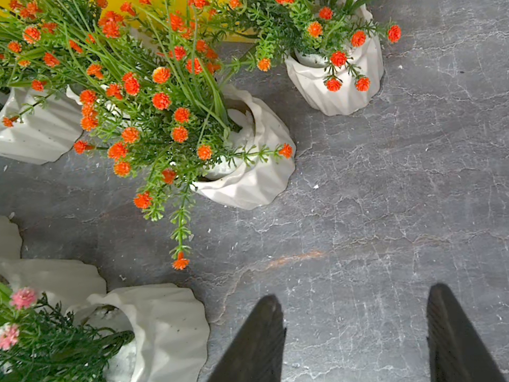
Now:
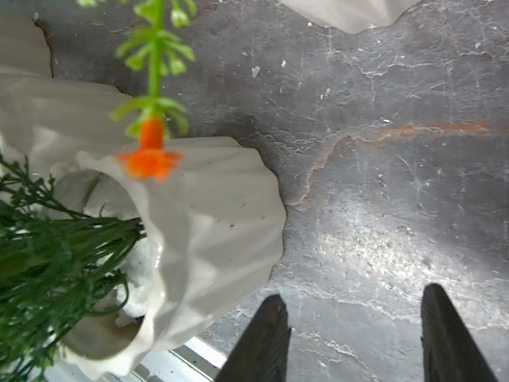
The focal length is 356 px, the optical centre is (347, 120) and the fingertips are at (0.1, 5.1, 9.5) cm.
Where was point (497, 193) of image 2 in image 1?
[327, 287]
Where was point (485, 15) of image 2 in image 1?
[315, 195]
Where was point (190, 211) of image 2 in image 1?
[156, 320]
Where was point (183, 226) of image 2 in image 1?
[152, 328]
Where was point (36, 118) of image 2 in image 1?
[42, 285]
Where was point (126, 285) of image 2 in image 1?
out of view
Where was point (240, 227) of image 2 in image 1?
[183, 332]
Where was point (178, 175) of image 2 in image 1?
[149, 301]
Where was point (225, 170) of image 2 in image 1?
[173, 299]
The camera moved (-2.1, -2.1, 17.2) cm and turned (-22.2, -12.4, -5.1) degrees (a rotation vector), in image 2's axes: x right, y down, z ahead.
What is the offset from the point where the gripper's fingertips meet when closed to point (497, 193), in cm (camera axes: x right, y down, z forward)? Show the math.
In image 1: (327, 287)
Lens distortion: small
With the camera's turn undone = (327, 287) rotated by (22.2, 12.4, 5.1) degrees = (396, 140)
Shift in x = 396 - 497 = -101 px
Pixels from centre = 396 - 347 = 49 px
Depth = (focal length * move right - pixels from centre * move ahead) / shift = (356 * (-2.1) - 49 * 17.2) / (-101) = (-747.6 - 842.8) / (-101) = -1590.4 / (-101) = 15.7 cm
Right of the camera ≈ 6.6 cm
Down from the camera ≈ 3.0 cm
From the fingertips = (right, down, depth) - fingertips = (6.6, 3.0, 15.7) - (0.1, 5.1, 9.5) = (6.5, -2.1, 6.2) cm
Is that point where the fingertips would close? no
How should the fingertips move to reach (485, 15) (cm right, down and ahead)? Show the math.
In image 1: (315, 195)
Lens distortion: small
With the camera's turn undone = (315, 195) rotated by (22.2, 12.4, 5.1) degrees = (393, 55)
Shift in x = 393 - 485 = -92 px
Pixels from centre = 393 - 347 = 46 px
Depth = (focal length * move right - pixels from centre * move ahead) / shift = (356 * (-2.1) - 46 * 17.2) / (-92) = (-747.6 - 791.2) / (-92) = -1538.8 / (-92) = 16.7 cm
Right of the camera ≈ 6.5 cm
Down from the camera ≈ -4.6 cm
From the fingertips = (right, down, depth) - fingertips = (6.5, -4.6, 16.7) - (0.1, 5.1, 9.5) = (6.4, -9.7, 7.2) cm
Is that point where the fingertips would close? no
